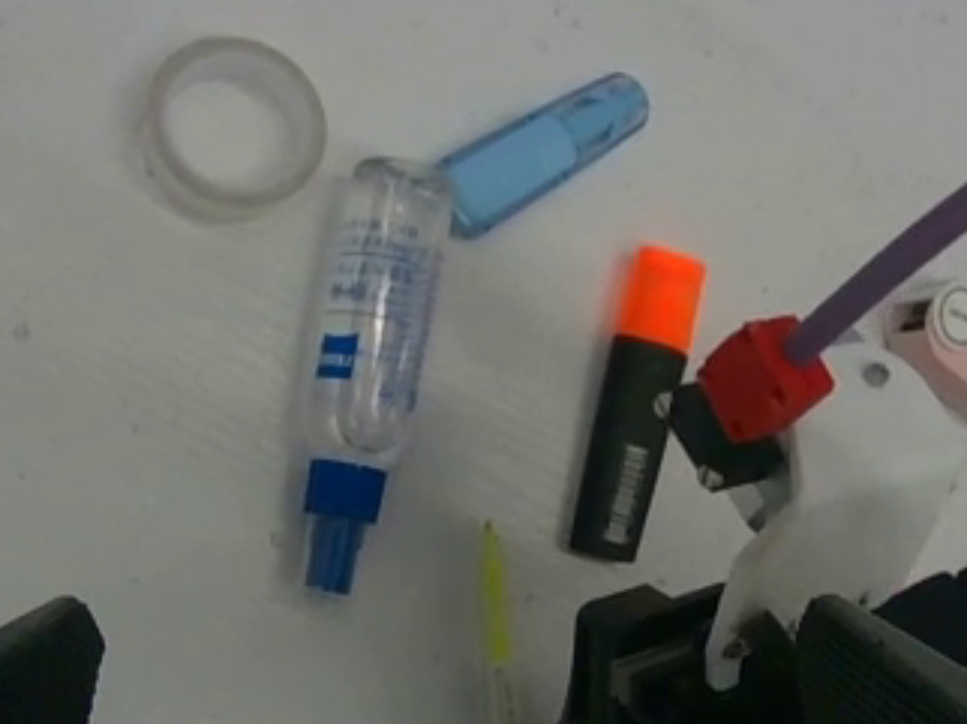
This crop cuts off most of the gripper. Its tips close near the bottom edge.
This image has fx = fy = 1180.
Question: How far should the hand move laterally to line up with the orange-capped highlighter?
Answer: 6.0cm to the right.

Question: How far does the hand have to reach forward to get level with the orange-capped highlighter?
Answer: 21.1cm.

